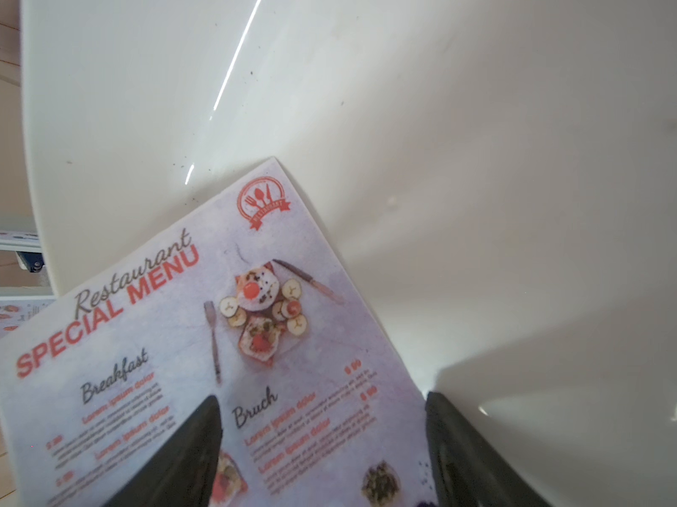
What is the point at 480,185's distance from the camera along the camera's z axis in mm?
80

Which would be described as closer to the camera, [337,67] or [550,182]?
[550,182]

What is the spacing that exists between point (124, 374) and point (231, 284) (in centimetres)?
5.0

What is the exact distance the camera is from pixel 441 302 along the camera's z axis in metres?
0.094

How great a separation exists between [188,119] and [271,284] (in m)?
0.085

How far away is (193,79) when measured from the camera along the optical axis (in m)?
0.118

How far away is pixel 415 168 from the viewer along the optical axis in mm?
90

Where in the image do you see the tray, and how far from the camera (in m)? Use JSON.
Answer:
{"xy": [507, 175], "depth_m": 0.076}

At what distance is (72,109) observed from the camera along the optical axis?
0.107 m

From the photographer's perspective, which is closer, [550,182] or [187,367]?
[550,182]

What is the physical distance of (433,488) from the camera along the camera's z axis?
9.5 cm

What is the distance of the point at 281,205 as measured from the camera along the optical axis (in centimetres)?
11.5

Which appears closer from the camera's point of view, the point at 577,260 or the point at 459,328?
the point at 577,260

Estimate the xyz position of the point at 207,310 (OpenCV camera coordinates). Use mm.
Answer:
(-51, 20, 108)

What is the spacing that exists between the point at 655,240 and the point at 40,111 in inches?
7.55

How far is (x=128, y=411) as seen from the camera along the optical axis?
0.100 metres

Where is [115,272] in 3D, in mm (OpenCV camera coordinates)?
(-92, 7, 113)

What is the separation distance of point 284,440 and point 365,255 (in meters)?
0.066
